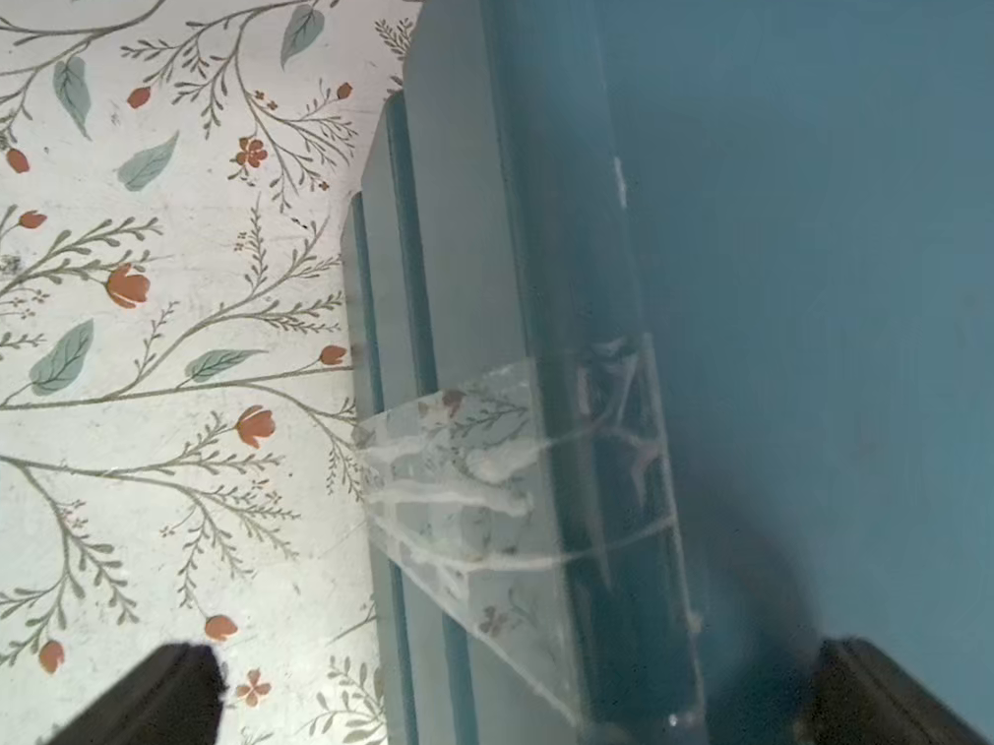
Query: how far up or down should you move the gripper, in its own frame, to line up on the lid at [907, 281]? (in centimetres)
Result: up: 3.9 centimetres
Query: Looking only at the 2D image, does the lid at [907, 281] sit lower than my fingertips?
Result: no
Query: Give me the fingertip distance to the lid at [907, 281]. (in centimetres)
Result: ~8.7 centimetres
